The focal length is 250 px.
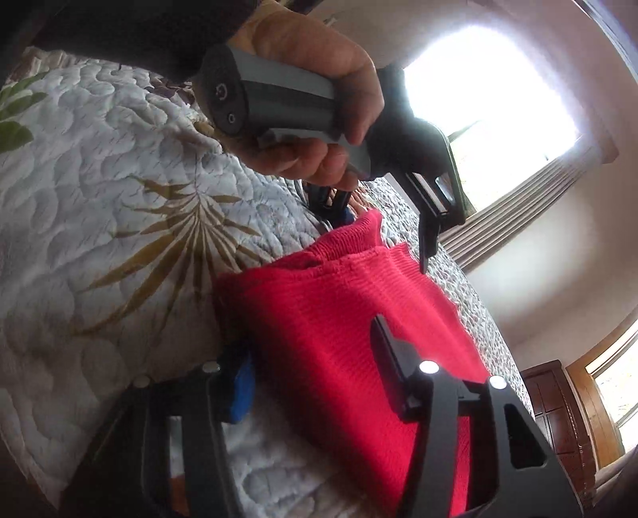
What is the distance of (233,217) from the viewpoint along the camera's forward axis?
0.451 feet

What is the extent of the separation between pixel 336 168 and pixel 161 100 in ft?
0.47

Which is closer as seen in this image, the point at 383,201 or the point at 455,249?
the point at 383,201

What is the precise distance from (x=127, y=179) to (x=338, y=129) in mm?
115

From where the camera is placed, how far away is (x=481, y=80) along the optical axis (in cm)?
130.0

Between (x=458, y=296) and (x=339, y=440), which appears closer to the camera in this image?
(x=339, y=440)

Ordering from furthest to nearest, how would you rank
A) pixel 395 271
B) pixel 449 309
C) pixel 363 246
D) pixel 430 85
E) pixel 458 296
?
pixel 430 85 → pixel 458 296 → pixel 449 309 → pixel 395 271 → pixel 363 246

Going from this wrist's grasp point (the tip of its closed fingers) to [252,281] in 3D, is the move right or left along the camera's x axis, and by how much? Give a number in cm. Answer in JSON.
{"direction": "left", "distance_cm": 3.2}

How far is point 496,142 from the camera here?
4.709ft

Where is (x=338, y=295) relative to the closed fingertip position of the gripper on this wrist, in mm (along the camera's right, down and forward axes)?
(10, -16, 18)

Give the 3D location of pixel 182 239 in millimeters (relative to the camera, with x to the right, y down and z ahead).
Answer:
(-69, -11, 108)

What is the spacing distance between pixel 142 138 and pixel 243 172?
0.08 meters

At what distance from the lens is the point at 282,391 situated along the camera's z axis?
10.1 centimetres

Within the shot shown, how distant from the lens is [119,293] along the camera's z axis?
2.94 inches

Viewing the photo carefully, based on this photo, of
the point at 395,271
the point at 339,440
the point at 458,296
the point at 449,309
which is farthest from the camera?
the point at 458,296

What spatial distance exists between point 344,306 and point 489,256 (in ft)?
5.99

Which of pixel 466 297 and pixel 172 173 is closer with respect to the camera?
pixel 172 173

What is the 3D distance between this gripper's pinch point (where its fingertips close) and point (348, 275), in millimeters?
46

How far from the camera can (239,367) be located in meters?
0.08

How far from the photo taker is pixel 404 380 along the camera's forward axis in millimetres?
74

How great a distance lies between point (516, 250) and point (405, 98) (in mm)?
1914

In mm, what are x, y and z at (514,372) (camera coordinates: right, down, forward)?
(432, 247, 373)

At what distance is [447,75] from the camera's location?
143.0cm

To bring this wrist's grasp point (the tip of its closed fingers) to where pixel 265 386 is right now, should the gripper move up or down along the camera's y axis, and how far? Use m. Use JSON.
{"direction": "down", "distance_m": 0.021}

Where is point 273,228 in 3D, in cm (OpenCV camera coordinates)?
(-3.1, -2.2, 16.0)

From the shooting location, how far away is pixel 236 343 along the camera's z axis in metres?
0.10

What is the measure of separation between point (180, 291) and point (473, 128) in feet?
7.29
